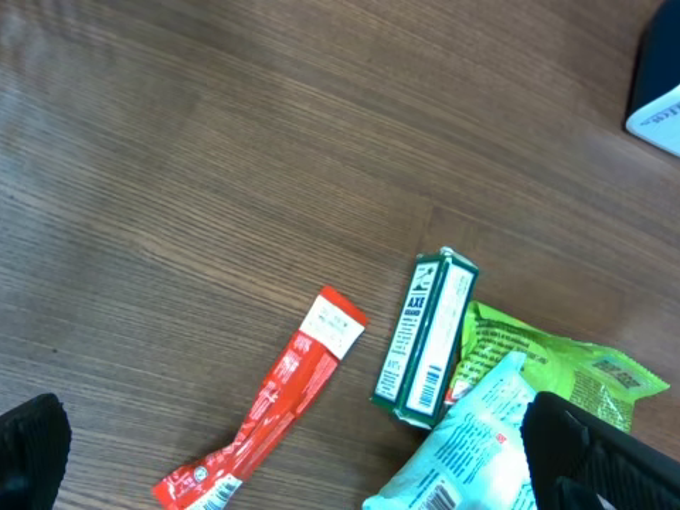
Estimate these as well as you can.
What's the range from the camera to the spot at (284, 319)?
Answer:
Roughly 26.6 cm from the viewpoint.
Verify: the spot at (310, 29) has smaller depth from the camera than the spot at (237, 410). Answer yes or no.
Answer:
no
What is the distance between the camera and the spot at (320, 160)?
Answer:
I'd estimate 28.6 cm.
Given the spot at (43, 376) and the spot at (625, 374), return the one closer to the camera.
Answer:
The spot at (43, 376) is closer to the camera.
Tell me the distance between the camera and the spot at (292, 337).
Answer:
26.6 cm from the camera.
